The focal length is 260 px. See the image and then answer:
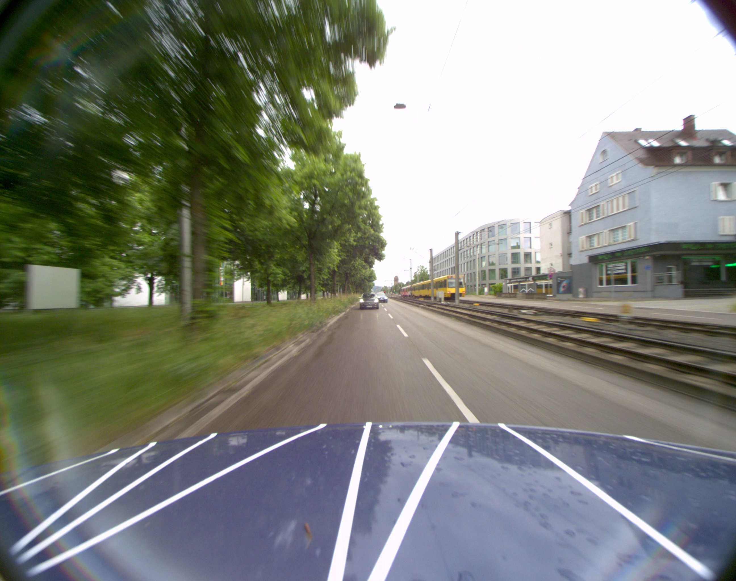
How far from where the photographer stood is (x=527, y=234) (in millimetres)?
60075

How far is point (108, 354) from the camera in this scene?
3833 millimetres

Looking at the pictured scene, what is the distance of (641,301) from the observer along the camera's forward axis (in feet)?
70.7

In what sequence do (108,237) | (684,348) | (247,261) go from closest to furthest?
(684,348), (108,237), (247,261)

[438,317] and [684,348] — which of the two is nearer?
[684,348]

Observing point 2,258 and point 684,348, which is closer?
point 684,348

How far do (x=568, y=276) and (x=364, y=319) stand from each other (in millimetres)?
25577

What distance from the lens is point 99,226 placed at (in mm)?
8138

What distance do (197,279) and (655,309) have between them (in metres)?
25.9

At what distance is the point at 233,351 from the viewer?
454 cm

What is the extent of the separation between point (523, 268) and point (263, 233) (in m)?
62.9

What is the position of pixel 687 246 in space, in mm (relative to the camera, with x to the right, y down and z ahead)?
(26542, -3922, 21563)

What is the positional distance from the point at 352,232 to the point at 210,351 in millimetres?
13016

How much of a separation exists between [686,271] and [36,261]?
179 feet

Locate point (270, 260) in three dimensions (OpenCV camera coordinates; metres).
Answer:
(-6.45, -2.12, 16.82)

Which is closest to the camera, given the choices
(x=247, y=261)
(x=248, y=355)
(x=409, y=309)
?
(x=248, y=355)

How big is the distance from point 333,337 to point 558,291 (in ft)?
95.7

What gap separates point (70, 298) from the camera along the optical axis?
1307 cm

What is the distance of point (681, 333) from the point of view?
8326mm

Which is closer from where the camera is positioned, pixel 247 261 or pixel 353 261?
pixel 247 261

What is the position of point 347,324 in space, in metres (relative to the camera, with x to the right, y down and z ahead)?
(-1.11, 1.59, 13.42)

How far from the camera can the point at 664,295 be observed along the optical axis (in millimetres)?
21904

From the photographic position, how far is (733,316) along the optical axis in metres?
13.5
